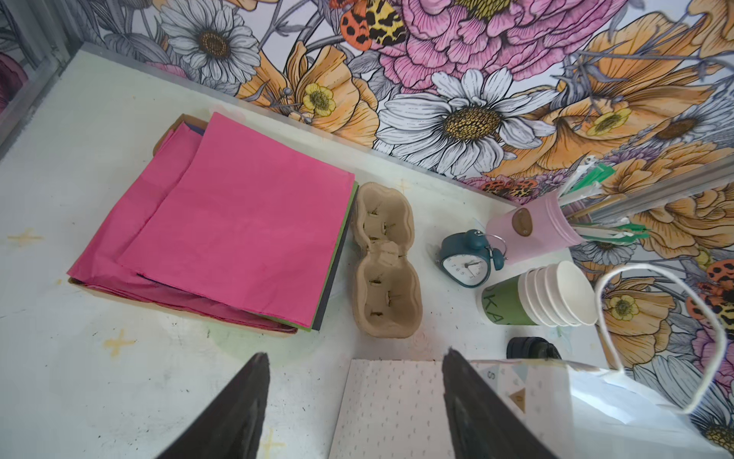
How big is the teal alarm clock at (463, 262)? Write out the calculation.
Real span: about 9.1 cm
Endpoints: (450, 277), (486, 239)
Span in the image = sqrt((486 - 450)^2 + (277 - 239)^2) = 52 px
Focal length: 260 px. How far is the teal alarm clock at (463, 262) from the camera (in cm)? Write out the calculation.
Depth = focal length * real span / span in the image = 260 * 9.1 / 52 = 45.5 cm
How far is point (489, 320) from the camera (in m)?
0.50
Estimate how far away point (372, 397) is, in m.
0.28
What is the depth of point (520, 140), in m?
0.53
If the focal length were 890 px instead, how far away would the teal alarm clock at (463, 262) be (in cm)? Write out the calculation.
Depth = focal length * real span / span in the image = 890 * 9.1 / 52 = 155.8 cm
